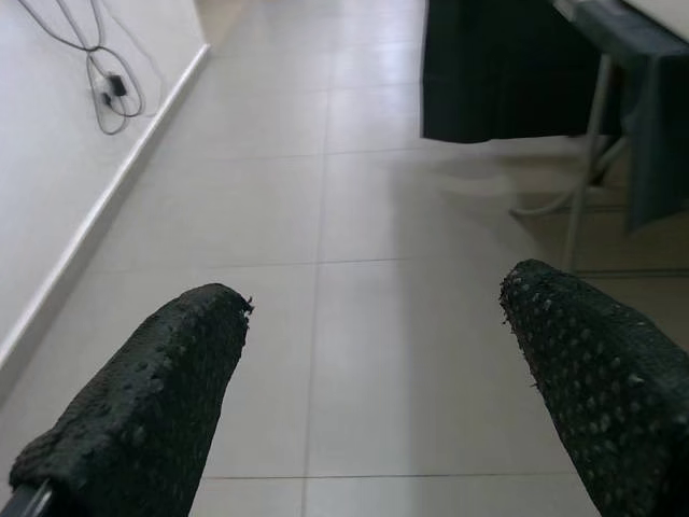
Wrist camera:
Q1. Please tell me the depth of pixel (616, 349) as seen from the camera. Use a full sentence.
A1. From where the picture was taken, pixel (616, 349) is about 66mm away.

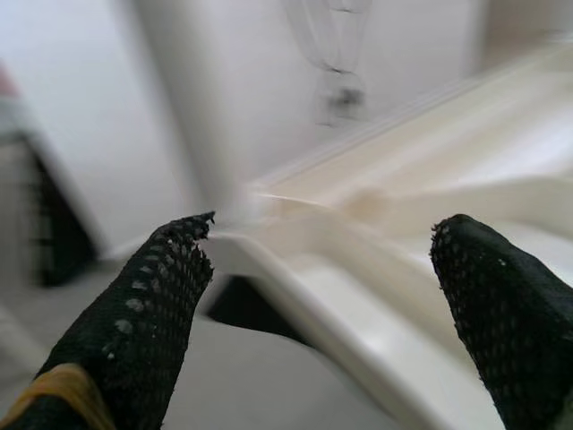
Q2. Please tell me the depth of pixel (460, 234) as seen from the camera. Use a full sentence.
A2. From where the picture was taken, pixel (460, 234) is about 87mm away.

